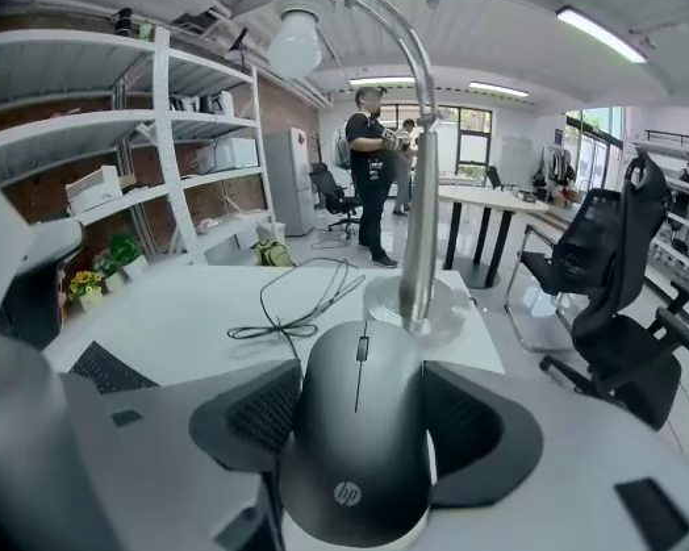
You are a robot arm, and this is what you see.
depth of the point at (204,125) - 1.133 metres
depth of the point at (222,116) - 1.083 metres
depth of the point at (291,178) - 2.459 metres
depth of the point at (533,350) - 0.876 metres
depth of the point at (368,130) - 1.350 metres
